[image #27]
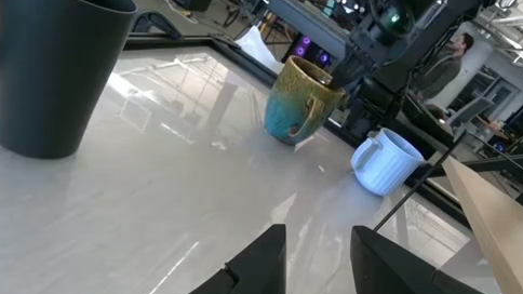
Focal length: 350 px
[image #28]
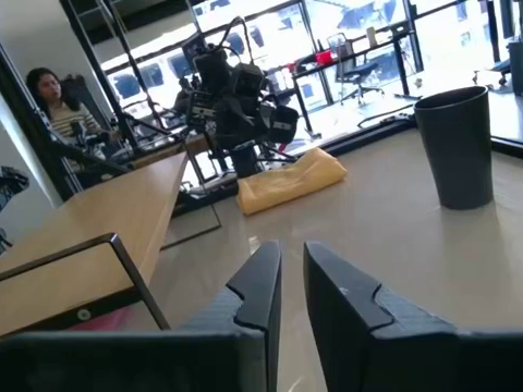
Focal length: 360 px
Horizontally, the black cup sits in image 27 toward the left.
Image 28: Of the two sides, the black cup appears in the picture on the right.
